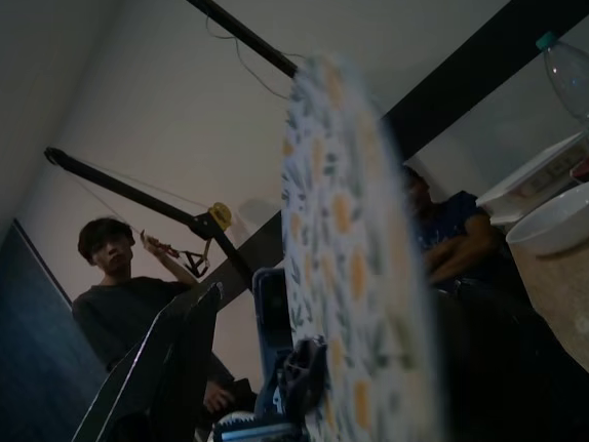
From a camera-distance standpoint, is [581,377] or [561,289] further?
[561,289]

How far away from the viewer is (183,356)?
8.0cm

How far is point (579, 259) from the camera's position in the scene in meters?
0.525

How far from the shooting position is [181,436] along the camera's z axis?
7.7 centimetres

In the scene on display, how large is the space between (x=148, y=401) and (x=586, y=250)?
2.051 ft

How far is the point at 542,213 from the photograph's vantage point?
2.188ft

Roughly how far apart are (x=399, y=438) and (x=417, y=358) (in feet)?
0.091

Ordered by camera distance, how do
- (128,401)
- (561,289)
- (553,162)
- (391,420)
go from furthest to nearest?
(553,162)
(561,289)
(391,420)
(128,401)

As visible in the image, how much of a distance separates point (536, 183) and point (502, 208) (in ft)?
0.234

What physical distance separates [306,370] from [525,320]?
109mm

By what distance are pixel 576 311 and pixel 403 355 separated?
0.422 metres

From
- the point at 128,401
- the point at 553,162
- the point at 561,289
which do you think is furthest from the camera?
the point at 553,162

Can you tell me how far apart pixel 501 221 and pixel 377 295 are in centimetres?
76.7

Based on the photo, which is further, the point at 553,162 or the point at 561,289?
the point at 553,162

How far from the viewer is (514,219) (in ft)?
2.434

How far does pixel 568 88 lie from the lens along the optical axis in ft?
2.371

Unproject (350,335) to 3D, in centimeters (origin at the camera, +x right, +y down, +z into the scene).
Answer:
(1.9, 3.8, 13.6)

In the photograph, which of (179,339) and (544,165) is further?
(544,165)

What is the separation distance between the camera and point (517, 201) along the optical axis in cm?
73.5

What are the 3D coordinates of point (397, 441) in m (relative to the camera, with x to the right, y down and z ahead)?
(0.026, 0.056, 0.104)

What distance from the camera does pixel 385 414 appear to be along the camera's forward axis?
0.360 ft

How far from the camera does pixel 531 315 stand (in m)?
0.080

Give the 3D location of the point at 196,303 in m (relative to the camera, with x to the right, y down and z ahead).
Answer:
(-0.022, 0.018, 0.092)
